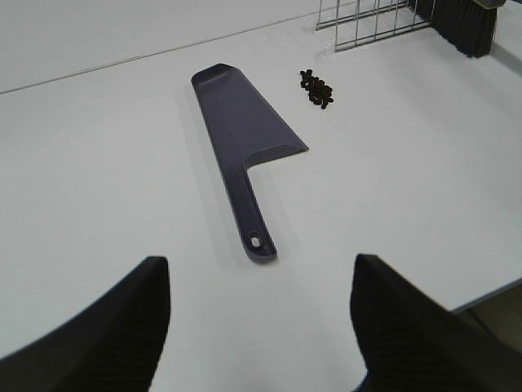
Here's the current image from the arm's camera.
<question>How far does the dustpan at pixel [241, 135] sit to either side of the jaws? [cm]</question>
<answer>1.8cm left</answer>
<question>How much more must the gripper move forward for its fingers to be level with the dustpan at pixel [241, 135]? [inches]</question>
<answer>16.6in</answer>
